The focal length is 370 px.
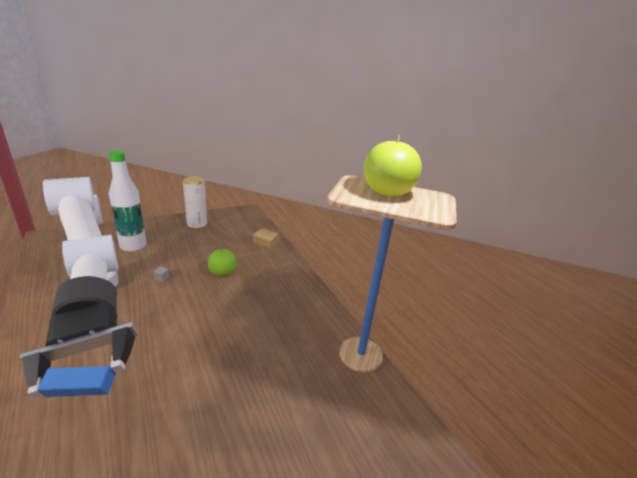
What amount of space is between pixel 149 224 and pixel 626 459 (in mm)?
2035

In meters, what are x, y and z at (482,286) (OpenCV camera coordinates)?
(1.121, 0.324, 2.524)

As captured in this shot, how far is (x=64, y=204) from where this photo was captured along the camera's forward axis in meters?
0.559

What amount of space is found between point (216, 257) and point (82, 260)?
0.310 meters

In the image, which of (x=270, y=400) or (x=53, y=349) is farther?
(x=270, y=400)

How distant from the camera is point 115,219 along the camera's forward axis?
0.848 meters

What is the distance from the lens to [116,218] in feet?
2.770

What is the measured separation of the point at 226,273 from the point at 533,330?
2060 mm

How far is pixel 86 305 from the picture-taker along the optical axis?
45.5 centimetres

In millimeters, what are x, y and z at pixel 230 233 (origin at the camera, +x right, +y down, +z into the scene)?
(-239, -15, 1002)

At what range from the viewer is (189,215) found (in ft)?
3.232

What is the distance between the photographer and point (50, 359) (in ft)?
1.429

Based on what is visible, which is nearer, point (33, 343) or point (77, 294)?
point (77, 294)

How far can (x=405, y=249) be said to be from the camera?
9.415ft

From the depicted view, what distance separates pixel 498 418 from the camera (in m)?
1.629

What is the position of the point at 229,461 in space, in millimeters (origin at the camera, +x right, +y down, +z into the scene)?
(-117, 291, 483)

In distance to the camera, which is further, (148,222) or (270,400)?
(148,222)

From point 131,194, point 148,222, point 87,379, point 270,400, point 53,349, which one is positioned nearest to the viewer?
point 87,379

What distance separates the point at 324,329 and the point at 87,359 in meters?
0.406

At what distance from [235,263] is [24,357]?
0.438 meters

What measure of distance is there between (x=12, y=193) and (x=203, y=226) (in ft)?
5.653

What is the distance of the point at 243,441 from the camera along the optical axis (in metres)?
0.507

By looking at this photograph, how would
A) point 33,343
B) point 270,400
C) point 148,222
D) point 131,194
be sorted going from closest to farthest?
point 270,400 → point 33,343 → point 131,194 → point 148,222
